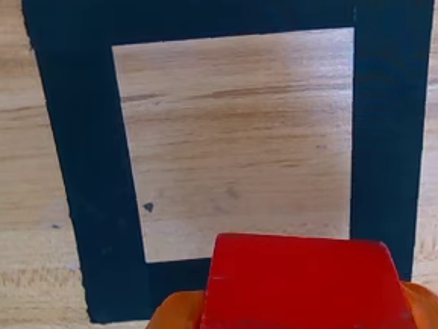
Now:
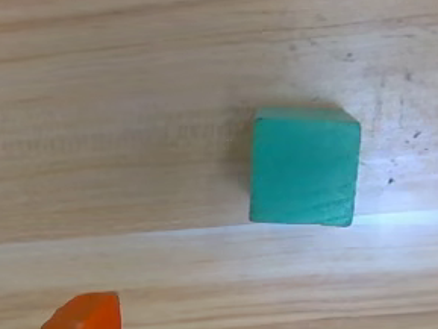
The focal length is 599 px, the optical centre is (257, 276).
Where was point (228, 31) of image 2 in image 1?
out of view
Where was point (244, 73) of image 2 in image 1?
out of view
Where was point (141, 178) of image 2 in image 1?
out of view
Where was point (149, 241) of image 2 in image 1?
out of view
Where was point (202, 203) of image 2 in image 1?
out of view
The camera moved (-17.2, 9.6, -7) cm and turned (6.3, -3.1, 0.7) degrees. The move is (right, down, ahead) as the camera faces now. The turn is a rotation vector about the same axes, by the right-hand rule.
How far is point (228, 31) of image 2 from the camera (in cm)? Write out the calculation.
In image 1: out of view, so can't triangulate
Depth by eye ≈ 24.6 cm
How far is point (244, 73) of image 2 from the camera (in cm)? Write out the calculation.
In image 1: out of view, so can't triangulate
Depth by eye ≈ 25.3 cm
